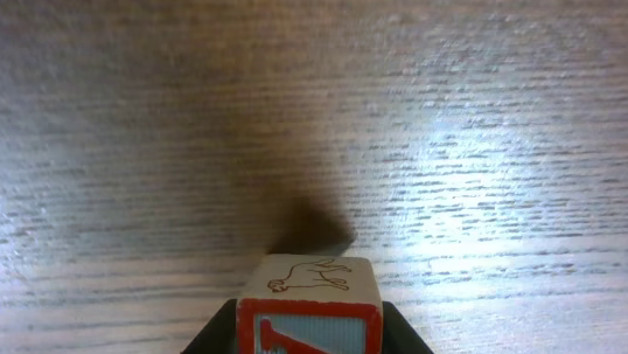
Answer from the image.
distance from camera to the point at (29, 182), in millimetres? 86 millimeters.
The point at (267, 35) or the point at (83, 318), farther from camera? The point at (83, 318).
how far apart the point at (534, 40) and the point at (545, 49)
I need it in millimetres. 4 millimeters.
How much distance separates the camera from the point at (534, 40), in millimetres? 83 millimeters.
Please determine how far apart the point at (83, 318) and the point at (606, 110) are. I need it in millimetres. 155 millimeters.
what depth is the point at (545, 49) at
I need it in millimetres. 85 millimeters.
